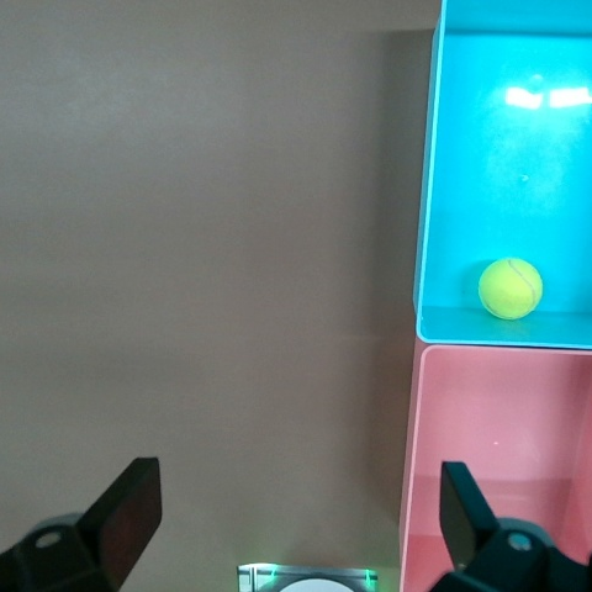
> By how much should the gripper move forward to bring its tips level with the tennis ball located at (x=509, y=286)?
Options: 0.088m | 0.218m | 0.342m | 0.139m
0.342m
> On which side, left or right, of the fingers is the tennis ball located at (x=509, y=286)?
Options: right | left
right
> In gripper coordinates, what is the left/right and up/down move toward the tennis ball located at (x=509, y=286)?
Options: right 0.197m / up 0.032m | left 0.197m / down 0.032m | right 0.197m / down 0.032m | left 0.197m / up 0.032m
right 0.197m / up 0.032m
